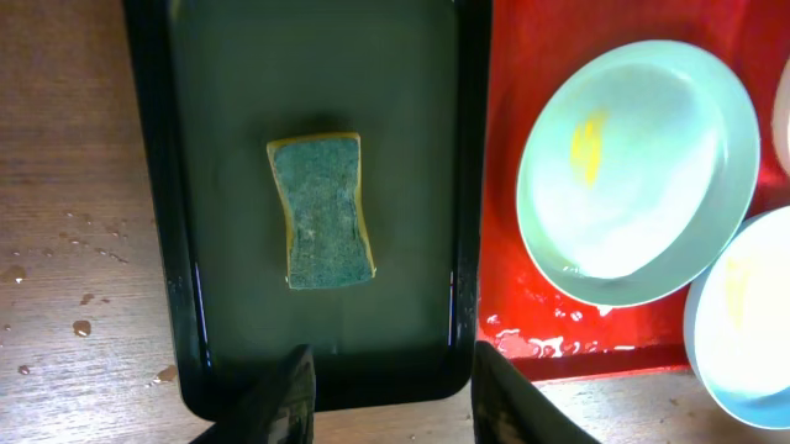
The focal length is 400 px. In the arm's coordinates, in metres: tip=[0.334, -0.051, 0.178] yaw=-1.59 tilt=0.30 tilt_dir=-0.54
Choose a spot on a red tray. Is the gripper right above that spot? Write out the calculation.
Red tray: at (563, 339)
Going straight down, the gripper lands at: (356, 226)
Offset right in the image ≈ 0.167 m
Offset up in the image ≈ -0.103 m
Image right, in the arm's axes = (cos(yaw), sin(yaw)) = (cos(-1.59), sin(-1.59)) = (-0.019, -1.000)
Image up, in the arm's axes = (-sin(yaw), cos(yaw)) = (1.000, -0.019)
Move = offset right × image right + offset up × image up = 0.167 × (-0.019, -1.000) + (-0.103) × (1.000, -0.019) = (-0.106, -0.165) m
Goal = tip + move = (0.334, -0.051) + (-0.106, -0.165) = (0.228, -0.216) m
Distance to move = √((-0.106)² + (-0.165)²) = 0.196 m
Lined up (within 0.02 m)? 0.196 ≥ 0.02, so no
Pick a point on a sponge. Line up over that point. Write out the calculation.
Sponge: at (314, 160)
Going straight down, the gripper lands at: (356, 226)
Offset right in the image ≈ -0.025 m
Offset up in the image ≈ 0.041 m
Image right, in the arm's axes = (cos(yaw), sin(yaw)) = (cos(-1.59), sin(-1.59)) = (-0.019, -1.000)
Image up, in the arm's axes = (-sin(yaw), cos(yaw)) = (1.000, -0.019)
Move = offset right × image right + offset up × image up = -0.025 × (-0.019, -1.000) + 0.041 × (1.000, -0.019) = (0.041, 0.024) m
Goal = tip + move = (0.334, -0.051) + (0.041, 0.024) = (0.375, -0.027) m
Distance to move = √(0.041² + 0.024²) = 0.048 m
Lined up to begin with (within 0.02 m)? 0.048 ≥ 0.02, so no
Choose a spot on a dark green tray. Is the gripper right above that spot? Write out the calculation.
Dark green tray: at (262, 72)
Going straight down, the gripper lands at: (356, 226)
Offset right in the image ≈ -0.056 m
Offset up in the image ≈ 0.093 m
Image right, in the arm's axes = (cos(yaw), sin(yaw)) = (cos(-1.59), sin(-1.59)) = (-0.019, -1.000)
Image up, in the arm's axes = (-sin(yaw), cos(yaw)) = (1.000, -0.019)
Move = offset right × image right + offset up × image up = -0.056 × (-0.019, -1.000) + 0.093 × (1.000, -0.019) = (0.094, 0.054) m
Goal = tip + move = (0.334, -0.051) + (0.094, 0.054) = (0.428, 0.003) m
Distance to move = √(0.094² + 0.054²) = 0.108 m
Lined up (within 0.02 m)? 0.108 ≥ 0.02, so no
